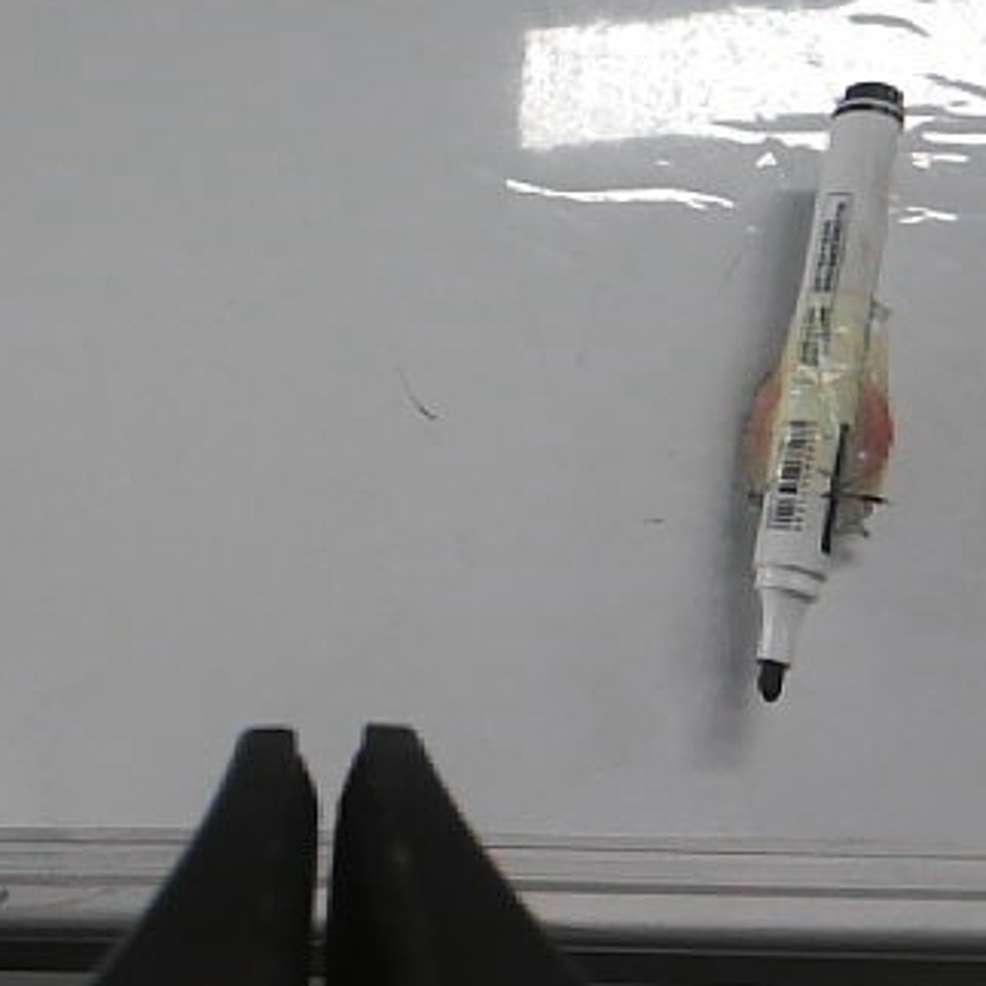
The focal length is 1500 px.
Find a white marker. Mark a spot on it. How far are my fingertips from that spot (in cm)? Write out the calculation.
Where the fingertips would meet: at (323, 837), depth ≈ 11.6 cm
White marker: at (825, 355), depth ≈ 31.6 cm
Ahead = object depth − fingertip depth = 31.6 − 11.6 = 20.0 cm
Right of the fingertips ≈ 10.5 cm
Down from the fingertips ≈ -4.4 cm
Distance = √(ahead² + right² + down²) = √(20.0² + 10.5² + (-4.4)²) = 23.0 cm
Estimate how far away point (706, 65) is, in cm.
37.0
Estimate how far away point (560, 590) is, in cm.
32.4
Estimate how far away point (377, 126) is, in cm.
36.4
